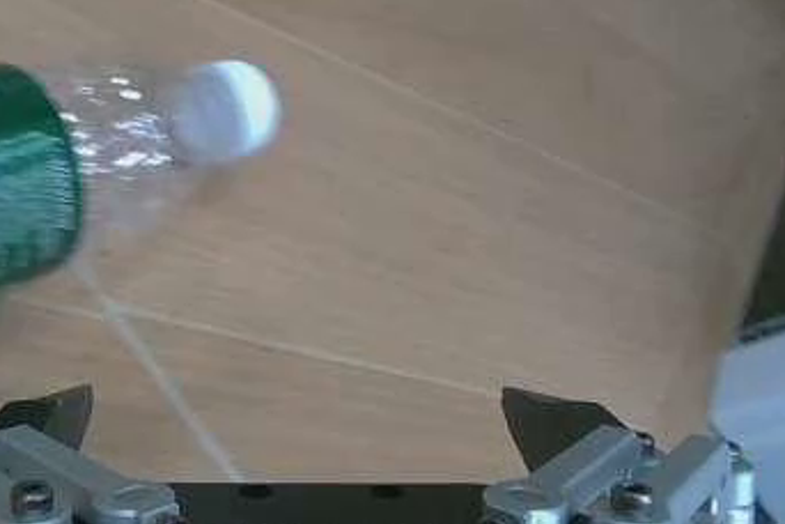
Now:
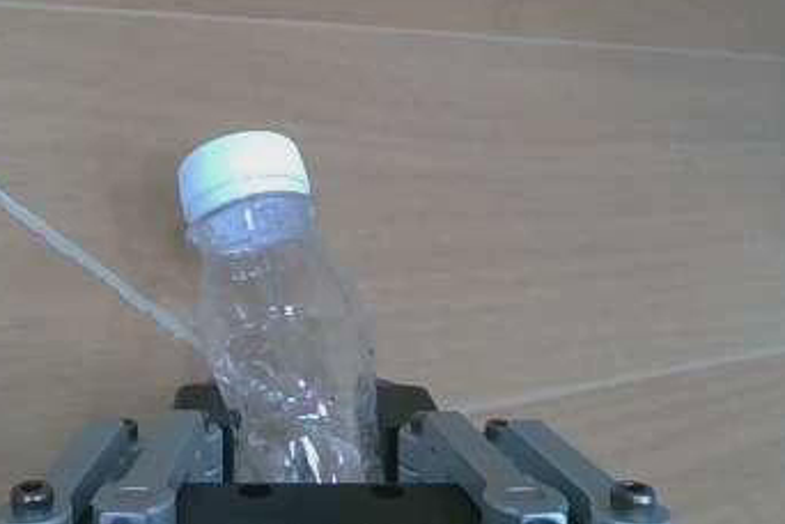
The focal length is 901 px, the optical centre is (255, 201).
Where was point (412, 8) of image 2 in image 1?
[313, 28]
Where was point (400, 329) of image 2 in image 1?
[207, 257]
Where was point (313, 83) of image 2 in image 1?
[204, 49]
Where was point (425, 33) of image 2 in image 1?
[318, 51]
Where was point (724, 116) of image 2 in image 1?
[558, 214]
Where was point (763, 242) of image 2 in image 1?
[555, 320]
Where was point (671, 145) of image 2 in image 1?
[501, 217]
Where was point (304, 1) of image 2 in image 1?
out of view
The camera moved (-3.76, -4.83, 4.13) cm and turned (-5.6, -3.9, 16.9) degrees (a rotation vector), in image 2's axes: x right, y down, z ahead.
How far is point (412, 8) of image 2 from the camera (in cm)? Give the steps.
Match in image 1: (313, 28)
Lens distortion: small
Without the rotation = (313, 28) rotated by (5.6, 3.9, -16.9) degrees = (309, -84)
Parallax in x = 309 - 412 = -103 px
Pixels from centre = 309 - 255 = 54 px
Depth = (focal length · move right - pixels from centre · move ahead) / parallax = (901 · (-3.76) - 54 · 4.13) / (-103) = (-3387.76 - 223.02) / (-103) = -3610.78 / (-103) = 35.1 cm
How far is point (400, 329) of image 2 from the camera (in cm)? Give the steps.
Match in image 1: (207, 257)
Lens distortion: small
Without the rotation = (207, 257) rotated by (5.6, 3.9, -16.9) degrees = (273, 173)
Parallax in y = 173 - 329 = -156 px
Pixels from centre = 173 - 201 = -28 px
Depth = (focal length · move down - pixels from centre · move ahead) / parallax = (901 · (-4.83) - (-28) · 4.13) / (-156) = (-4351.83 - (-115.64)) / (-156) = -4236.19 / (-156) = 27.2 cm
